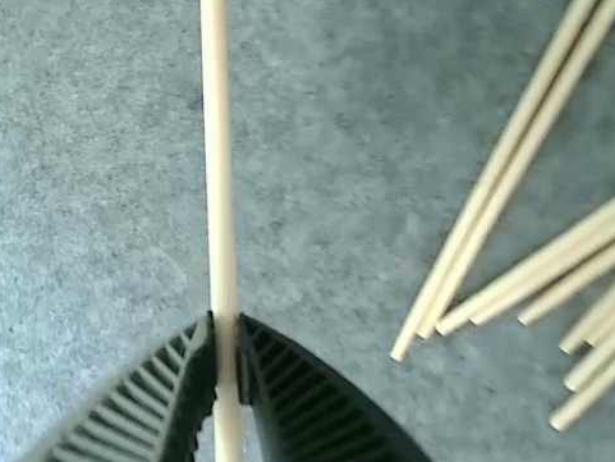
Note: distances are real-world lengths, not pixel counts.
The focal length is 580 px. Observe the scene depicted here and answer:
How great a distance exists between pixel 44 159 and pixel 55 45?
0.050 meters

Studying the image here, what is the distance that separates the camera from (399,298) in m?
0.236

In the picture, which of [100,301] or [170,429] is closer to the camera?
[170,429]

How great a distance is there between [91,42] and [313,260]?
0.135 m

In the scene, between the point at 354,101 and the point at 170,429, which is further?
the point at 354,101

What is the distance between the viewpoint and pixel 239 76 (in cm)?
24.0

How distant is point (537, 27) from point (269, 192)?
11.6 centimetres

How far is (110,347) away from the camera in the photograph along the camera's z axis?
0.260m

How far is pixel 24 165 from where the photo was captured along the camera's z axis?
0.850 ft

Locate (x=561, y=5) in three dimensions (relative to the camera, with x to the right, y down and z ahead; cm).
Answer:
(9.1, -8.0, 21.8)

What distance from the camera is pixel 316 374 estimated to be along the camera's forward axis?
111mm

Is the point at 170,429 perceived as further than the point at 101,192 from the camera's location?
No

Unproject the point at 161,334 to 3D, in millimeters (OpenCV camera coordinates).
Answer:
(-66, 47, 255)

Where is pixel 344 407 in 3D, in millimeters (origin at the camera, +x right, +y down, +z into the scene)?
(7, 31, 101)

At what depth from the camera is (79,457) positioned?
0.087 m

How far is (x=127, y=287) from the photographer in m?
0.256

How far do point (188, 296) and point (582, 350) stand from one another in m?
0.161

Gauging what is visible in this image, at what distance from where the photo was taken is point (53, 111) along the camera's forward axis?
0.837ft

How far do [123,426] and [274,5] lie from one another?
0.615 ft

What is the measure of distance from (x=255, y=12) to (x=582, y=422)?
0.207 metres

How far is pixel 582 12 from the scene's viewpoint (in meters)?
0.217
